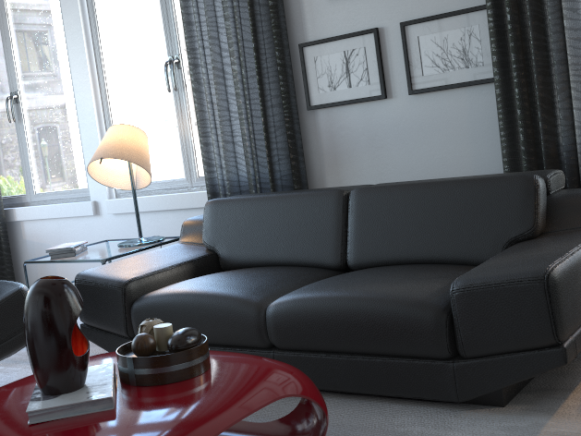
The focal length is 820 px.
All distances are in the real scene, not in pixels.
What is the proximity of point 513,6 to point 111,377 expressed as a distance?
7.20 ft

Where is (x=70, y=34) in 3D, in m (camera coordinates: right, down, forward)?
(-1.33, -1.11, 4.84)

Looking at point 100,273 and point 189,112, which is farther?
point 189,112

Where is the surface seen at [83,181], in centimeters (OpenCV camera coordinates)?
(-130, -23, 508)

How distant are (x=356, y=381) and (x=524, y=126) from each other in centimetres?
136

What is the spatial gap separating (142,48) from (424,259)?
7.84 ft

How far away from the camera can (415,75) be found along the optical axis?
3.68 metres

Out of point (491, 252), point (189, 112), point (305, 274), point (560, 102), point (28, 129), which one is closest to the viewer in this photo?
point (491, 252)

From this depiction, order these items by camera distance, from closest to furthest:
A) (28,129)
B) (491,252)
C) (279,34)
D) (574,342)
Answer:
(574,342)
(491,252)
(279,34)
(28,129)

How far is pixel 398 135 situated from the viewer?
12.4 ft

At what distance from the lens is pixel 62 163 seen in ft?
16.9

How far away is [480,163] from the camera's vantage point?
3.60m

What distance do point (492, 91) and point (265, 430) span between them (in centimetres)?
187

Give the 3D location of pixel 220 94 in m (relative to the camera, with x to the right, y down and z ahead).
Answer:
(-0.36, -0.63, 4.15)

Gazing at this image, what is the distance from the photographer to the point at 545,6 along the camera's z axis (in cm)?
328

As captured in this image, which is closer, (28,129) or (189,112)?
(189,112)

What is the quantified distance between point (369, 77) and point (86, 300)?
5.38 feet

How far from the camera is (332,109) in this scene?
13.0 feet

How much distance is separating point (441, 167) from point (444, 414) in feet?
4.99

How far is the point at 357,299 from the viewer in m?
2.52

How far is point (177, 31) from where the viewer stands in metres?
4.44

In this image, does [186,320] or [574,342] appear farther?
[186,320]

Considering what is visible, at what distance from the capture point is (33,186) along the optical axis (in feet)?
17.4
